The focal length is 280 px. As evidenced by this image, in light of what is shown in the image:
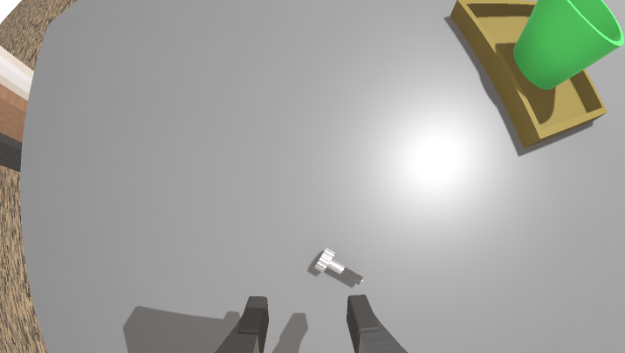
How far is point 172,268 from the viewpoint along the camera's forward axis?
0.14m

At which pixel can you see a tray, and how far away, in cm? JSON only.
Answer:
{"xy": [543, 101], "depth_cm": 15.0}

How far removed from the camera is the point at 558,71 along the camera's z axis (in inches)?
4.99

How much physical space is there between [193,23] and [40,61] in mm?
245

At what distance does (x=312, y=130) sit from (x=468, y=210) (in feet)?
0.33

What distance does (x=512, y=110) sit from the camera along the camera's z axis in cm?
14.7

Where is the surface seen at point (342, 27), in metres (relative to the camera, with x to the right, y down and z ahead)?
(0.021, -0.104, 0.175)

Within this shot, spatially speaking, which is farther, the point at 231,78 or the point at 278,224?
the point at 231,78

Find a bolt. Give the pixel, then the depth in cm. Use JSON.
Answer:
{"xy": [336, 267], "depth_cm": 13.0}

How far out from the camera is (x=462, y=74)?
161 mm

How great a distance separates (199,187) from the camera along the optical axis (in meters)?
0.15

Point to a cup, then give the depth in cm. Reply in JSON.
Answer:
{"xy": [565, 31], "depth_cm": 9.9}

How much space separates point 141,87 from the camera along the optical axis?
0.17 meters

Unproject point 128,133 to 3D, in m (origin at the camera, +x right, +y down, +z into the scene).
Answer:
(-0.130, -0.030, 0.166)

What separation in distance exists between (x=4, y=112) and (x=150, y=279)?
1.22 meters

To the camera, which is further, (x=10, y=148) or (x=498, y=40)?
(x=10, y=148)

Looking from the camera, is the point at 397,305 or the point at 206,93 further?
the point at 206,93

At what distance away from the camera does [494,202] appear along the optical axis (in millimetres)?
140

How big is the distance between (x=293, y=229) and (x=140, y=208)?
3.87 inches

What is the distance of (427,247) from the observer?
0.14 m
